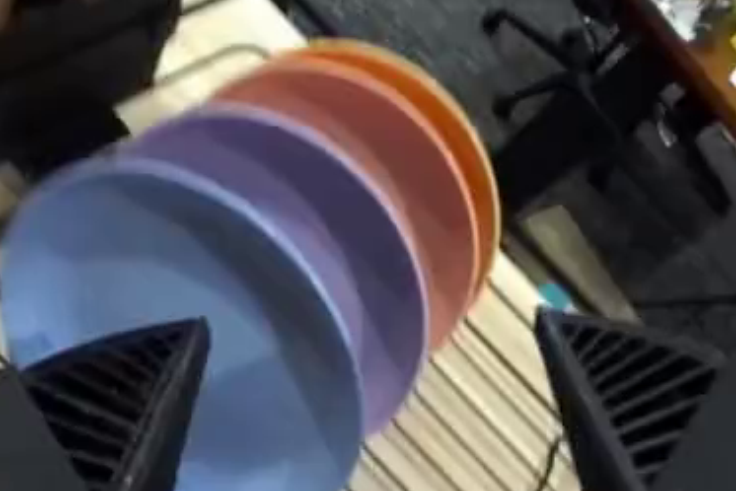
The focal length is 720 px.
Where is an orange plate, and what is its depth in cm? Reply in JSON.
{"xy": [320, 91], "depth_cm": 34.5}
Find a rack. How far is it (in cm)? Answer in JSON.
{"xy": [464, 490], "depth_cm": 46.3}
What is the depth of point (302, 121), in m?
0.360
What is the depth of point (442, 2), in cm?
242.3
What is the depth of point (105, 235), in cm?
29.9
